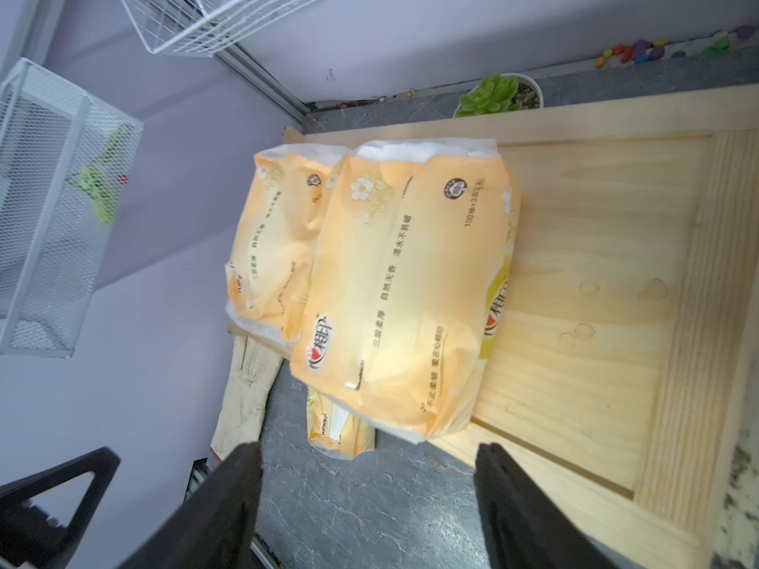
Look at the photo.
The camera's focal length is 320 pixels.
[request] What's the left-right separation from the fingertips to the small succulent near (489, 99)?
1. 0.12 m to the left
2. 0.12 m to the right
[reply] 2. 0.12 m to the right
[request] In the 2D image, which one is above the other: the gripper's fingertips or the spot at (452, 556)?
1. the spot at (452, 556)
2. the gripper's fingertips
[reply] 2. the gripper's fingertips
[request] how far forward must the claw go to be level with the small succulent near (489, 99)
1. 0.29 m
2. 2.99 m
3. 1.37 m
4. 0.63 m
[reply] 1. 0.29 m
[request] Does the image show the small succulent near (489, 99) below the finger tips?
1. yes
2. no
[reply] 2. no
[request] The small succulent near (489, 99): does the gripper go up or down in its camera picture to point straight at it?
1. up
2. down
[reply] 1. up
